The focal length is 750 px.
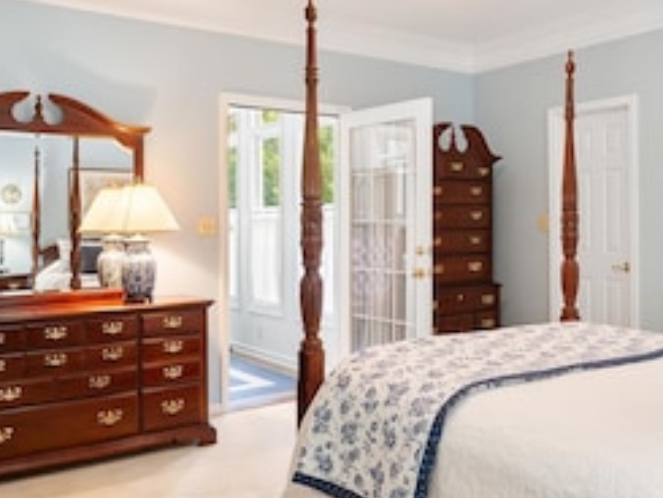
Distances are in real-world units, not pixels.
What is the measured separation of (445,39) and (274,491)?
3388 millimetres

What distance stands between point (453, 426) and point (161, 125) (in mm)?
2958

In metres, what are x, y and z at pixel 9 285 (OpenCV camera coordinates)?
(-1.70, 0.19, 4.12)

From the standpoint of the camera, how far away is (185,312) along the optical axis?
4.11m

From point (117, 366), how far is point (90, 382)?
15cm

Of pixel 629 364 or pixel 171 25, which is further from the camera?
pixel 171 25

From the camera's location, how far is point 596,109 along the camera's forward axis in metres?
4.75

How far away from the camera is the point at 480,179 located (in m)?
5.31

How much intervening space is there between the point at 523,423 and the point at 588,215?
3202 mm

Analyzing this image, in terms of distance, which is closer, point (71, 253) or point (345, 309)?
point (71, 253)

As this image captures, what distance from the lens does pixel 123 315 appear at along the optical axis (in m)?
3.91

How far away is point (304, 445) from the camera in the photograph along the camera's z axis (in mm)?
2639

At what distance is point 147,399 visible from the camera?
158 inches

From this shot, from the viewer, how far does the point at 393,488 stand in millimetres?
2228

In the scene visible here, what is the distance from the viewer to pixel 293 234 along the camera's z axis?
20.4ft

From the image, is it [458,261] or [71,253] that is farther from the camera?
[458,261]

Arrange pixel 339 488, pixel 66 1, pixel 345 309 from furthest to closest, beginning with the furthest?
pixel 345 309 > pixel 66 1 > pixel 339 488

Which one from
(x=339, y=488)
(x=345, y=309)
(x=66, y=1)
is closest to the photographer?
(x=339, y=488)

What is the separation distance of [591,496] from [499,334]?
1374 millimetres

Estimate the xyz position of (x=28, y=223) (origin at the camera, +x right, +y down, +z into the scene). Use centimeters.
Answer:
(-162, -15, 415)

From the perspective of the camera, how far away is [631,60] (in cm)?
452

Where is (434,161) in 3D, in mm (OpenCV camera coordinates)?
(711, -596, 4991)

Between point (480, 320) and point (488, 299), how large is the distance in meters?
0.17
